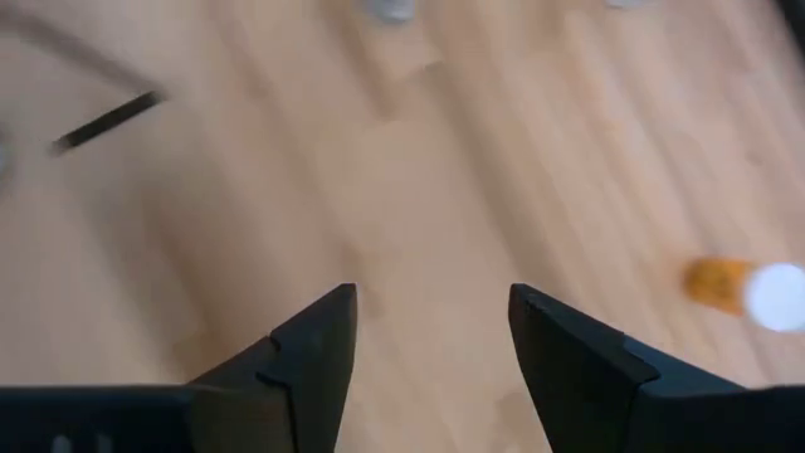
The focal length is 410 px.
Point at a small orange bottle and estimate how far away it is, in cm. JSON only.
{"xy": [742, 286], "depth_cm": 27.2}
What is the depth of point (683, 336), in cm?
33.3
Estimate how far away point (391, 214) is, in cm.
33.1
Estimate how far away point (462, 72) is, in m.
0.327
